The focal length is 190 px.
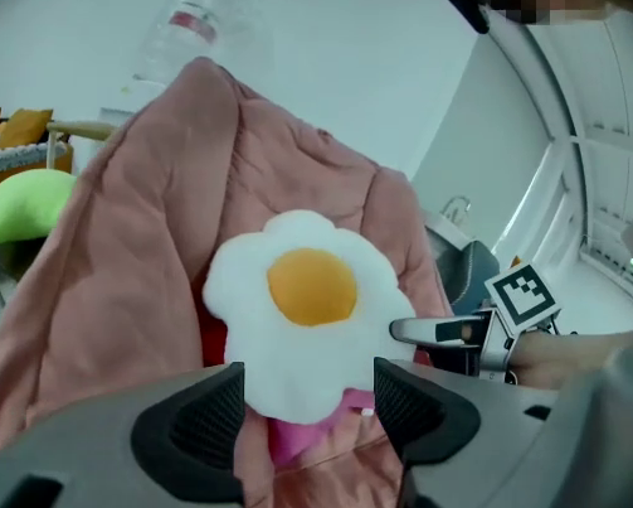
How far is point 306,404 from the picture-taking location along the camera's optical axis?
16.0 cm

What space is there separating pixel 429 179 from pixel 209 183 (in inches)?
43.08

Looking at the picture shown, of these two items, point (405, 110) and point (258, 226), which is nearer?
point (258, 226)

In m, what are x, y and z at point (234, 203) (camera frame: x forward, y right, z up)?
(0.300, -0.136, 0.086)

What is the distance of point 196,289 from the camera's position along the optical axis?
0.222 metres

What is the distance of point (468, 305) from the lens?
0.425 metres

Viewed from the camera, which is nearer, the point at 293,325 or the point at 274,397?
the point at 274,397

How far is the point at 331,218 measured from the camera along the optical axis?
43.2 centimetres

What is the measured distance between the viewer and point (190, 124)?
19.2 centimetres

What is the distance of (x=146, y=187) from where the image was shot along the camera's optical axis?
0.468 feet

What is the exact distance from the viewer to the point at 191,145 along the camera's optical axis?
0.647 ft

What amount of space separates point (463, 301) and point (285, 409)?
1.640ft

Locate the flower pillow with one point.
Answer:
(298,306)

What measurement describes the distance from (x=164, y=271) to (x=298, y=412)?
19.4cm

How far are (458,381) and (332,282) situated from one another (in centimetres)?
20.3

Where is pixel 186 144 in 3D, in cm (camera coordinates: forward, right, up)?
(18.9, -15.6, 13.8)

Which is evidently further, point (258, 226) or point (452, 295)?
point (452, 295)

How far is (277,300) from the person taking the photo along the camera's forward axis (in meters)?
0.211
